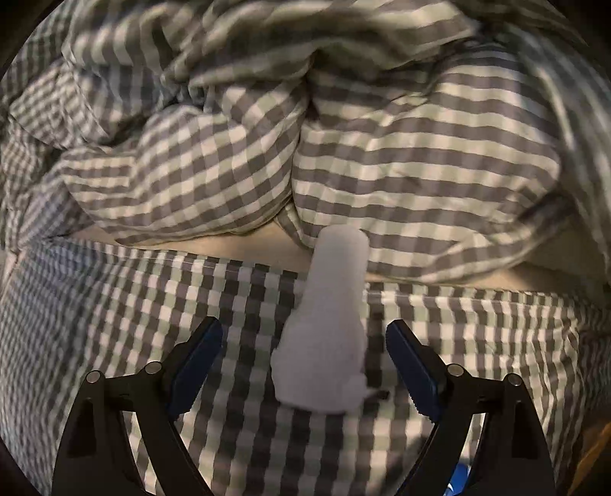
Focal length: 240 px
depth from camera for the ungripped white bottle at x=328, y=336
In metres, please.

0.102

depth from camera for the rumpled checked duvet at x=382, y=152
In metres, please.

0.116

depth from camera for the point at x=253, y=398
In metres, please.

0.111

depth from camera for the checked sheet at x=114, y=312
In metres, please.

0.138

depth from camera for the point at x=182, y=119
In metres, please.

0.123

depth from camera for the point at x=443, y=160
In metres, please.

0.104

